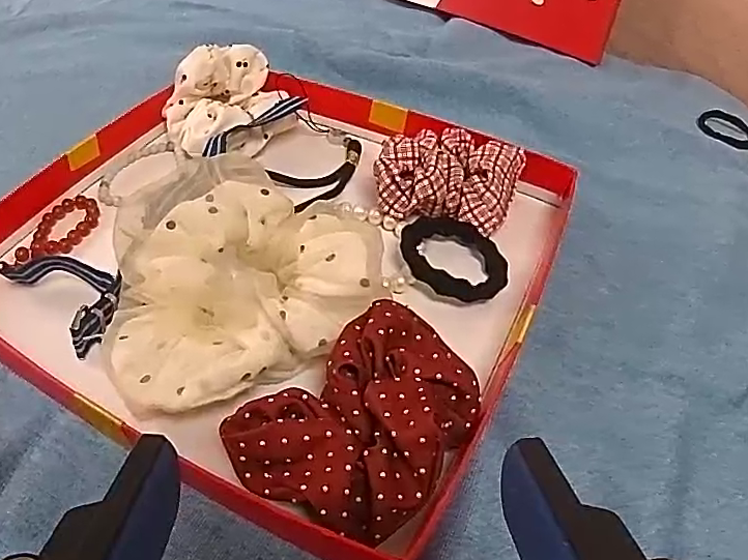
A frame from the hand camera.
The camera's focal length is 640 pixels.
Do you know how wide the red plaid scrunchie at 457,176 is?
A gripper closing on the red plaid scrunchie at 457,176 needs an opening of about 7.8 cm.
What's the length of the vector from the red plaid scrunchie at 457,176 to the dark red dotted scrunchie at 360,451?
The distance separating the red plaid scrunchie at 457,176 and the dark red dotted scrunchie at 360,451 is roughly 18.0 cm.
Give me the depth of the dark red dotted scrunchie at 360,451.
The camera is separated from the dark red dotted scrunchie at 360,451 by 21.4 cm.
The red plaid scrunchie at 457,176 — depth?
The estimated depth of the red plaid scrunchie at 457,176 from the camera is 33.9 cm.
